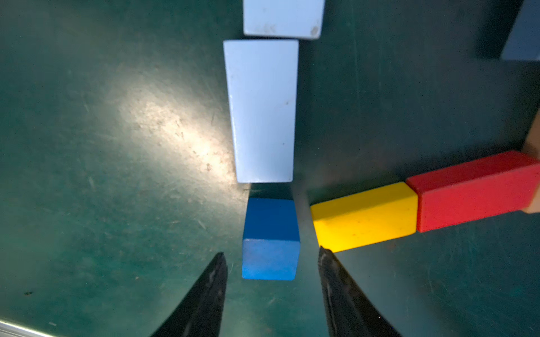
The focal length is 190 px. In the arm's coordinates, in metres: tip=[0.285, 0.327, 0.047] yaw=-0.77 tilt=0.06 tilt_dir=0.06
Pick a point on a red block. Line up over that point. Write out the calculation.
Red block: at (484, 187)
Going straight down, the gripper lands at: (277, 262)
Gap right in the image ≈ 0.113 m
Gap up in the image ≈ 0.033 m
Image right, in the arm's axes = (cos(yaw), sin(yaw)) = (cos(-0.77), sin(-0.77)) = (0.718, -0.696)
Image up, in the arm's axes = (-sin(yaw), cos(yaw)) = (0.696, 0.718)
Move = gap right × image right + gap up × image up = 0.113 × (0.718, -0.696) + 0.033 × (0.696, 0.718) = (0.104, -0.055) m
Target = tip + move = (0.285, 0.327) + (0.104, -0.055) = (0.389, 0.272) m
Distance to move = √(0.104² + (-0.055)²) = 0.118 m
Lined up before the move (within 0.02 m)? 0.118 ≥ 0.02, so no
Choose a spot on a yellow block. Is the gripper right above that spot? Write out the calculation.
Yellow block: at (366, 218)
Going straight down, the gripper lands at: (277, 262)
Gap right in the image ≈ 0.053 m
Gap up in the image ≈ 0.014 m
Image right, in the arm's axes = (cos(yaw), sin(yaw)) = (cos(-0.77), sin(-0.77)) = (0.718, -0.696)
Image up, in the arm's axes = (-sin(yaw), cos(yaw)) = (0.696, 0.718)
Move = gap right × image right + gap up × image up = 0.053 × (0.718, -0.696) + 0.014 × (0.696, 0.718) = (0.048, -0.027) m
Target = tip + move = (0.285, 0.327) + (0.048, -0.027) = (0.333, 0.300) m
Distance to move = √(0.048² + (-0.027)²) = 0.055 m
Lined up (within 0.02 m)? 0.055 ≥ 0.02, so no
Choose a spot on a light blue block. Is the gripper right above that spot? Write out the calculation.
Light blue block: at (261, 62)
Going straight down, the gripper lands at: (277, 262)
Gap right in the image ≈ -0.008 m
Gap up in the image ≈ 0.089 m
Image right, in the arm's axes = (cos(yaw), sin(yaw)) = (cos(-0.77), sin(-0.77)) = (0.718, -0.696)
Image up, in the arm's axes = (-sin(yaw), cos(yaw)) = (0.696, 0.718)
Move = gap right × image right + gap up × image up = -0.008 × (0.718, -0.696) + 0.089 × (0.696, 0.718) = (0.056, 0.069) m
Target = tip + move = (0.285, 0.327) + (0.056, 0.069) = (0.341, 0.396) m
Distance to move = √(0.056² + 0.069²) = 0.089 m
Lined up (within 0.02 m)? 0.089 ≥ 0.02, so no
